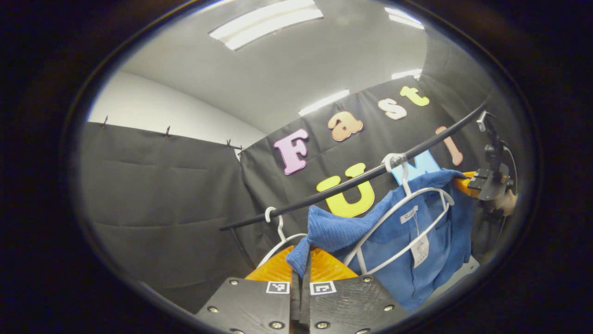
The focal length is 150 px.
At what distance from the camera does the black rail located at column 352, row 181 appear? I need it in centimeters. 26.3
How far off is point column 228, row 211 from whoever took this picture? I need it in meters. 0.875
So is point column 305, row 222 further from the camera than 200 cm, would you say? nope
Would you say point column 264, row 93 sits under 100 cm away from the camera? nope
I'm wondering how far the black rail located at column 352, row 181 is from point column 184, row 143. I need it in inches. 45.9
